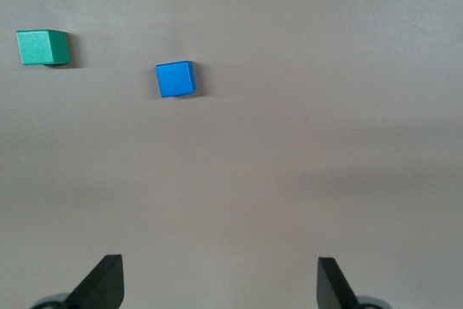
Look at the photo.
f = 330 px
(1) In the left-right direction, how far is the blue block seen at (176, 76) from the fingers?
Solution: left: 90 mm
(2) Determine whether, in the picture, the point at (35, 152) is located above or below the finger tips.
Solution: above
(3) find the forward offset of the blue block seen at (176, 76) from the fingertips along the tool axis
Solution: about 353 mm
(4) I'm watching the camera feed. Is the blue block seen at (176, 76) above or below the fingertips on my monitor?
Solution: above
